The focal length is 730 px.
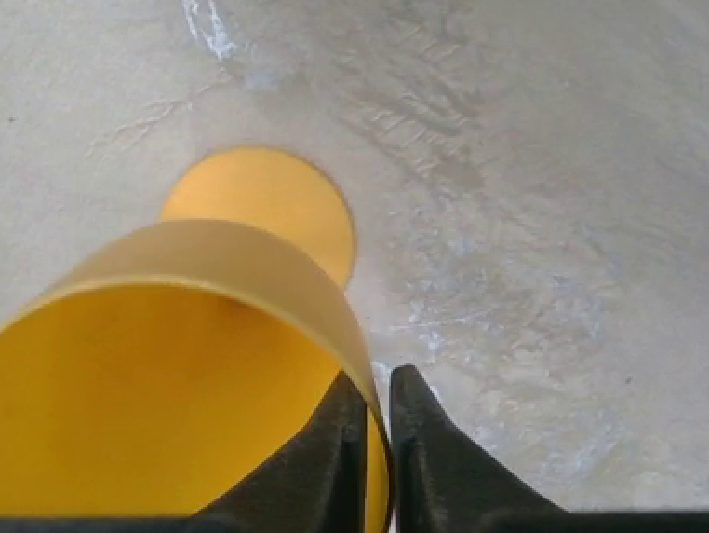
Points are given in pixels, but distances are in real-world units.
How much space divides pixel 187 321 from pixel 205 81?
0.12 metres

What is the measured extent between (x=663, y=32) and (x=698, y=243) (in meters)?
0.08

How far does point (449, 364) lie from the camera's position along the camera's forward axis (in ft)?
0.97

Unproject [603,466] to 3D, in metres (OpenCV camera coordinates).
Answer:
(0.106, 0.085, 0.303)

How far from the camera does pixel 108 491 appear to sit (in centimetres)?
16.4

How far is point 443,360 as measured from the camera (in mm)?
296

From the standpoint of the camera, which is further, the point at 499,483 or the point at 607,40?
the point at 607,40

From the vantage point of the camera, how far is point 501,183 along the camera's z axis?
0.916 feet

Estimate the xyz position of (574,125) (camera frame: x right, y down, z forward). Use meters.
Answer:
(0.083, -0.053, 0.273)

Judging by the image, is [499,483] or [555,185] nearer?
[499,483]

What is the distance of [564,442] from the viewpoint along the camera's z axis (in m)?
0.30

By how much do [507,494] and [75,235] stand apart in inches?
9.76

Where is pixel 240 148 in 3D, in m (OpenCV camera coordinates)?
(-0.043, -0.044, 0.280)

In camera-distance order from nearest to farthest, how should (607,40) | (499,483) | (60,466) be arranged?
(499,483) < (60,466) < (607,40)

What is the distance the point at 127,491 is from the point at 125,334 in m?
0.04

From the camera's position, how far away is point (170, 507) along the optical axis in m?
0.17

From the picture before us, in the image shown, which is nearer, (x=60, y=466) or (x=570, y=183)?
(x=60, y=466)

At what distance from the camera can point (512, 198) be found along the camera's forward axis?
28.0cm

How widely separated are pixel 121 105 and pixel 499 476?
235 millimetres

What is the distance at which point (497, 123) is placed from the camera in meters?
0.27

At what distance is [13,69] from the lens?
277 mm

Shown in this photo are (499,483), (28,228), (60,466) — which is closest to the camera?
(499,483)

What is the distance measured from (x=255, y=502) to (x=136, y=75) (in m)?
0.23
